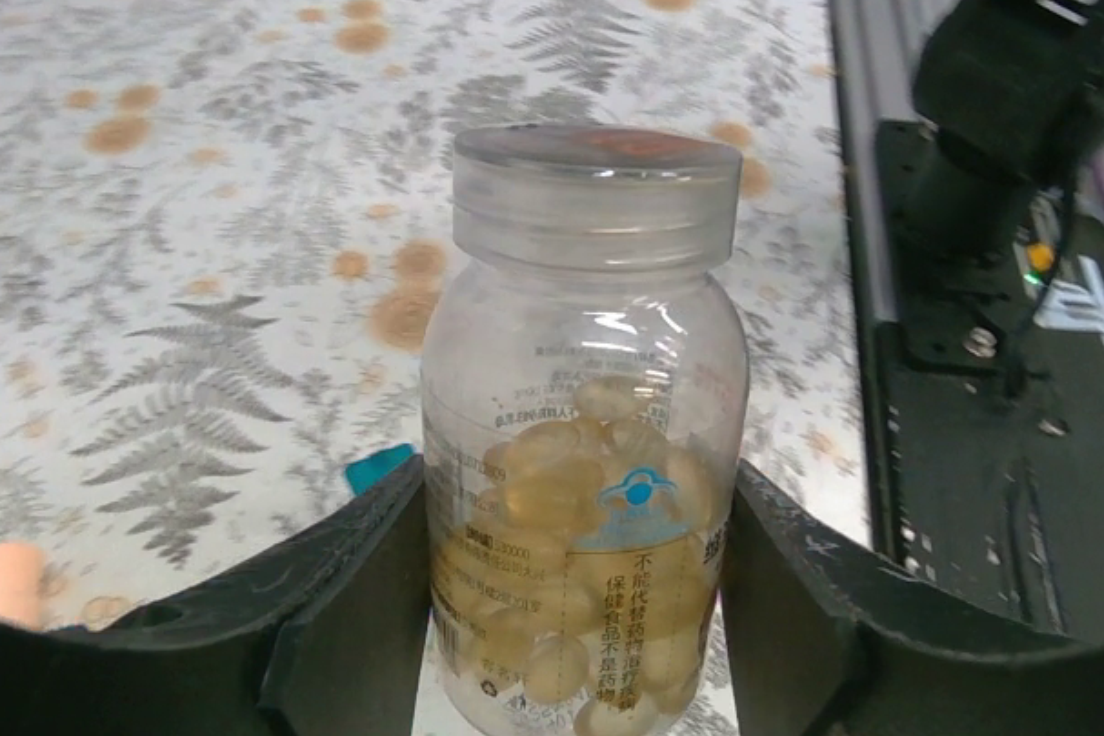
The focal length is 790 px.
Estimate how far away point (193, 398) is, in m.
0.388
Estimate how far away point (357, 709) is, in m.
0.092
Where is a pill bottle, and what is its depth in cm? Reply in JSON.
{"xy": [586, 360], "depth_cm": 9.8}
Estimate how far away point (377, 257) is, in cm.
44.7
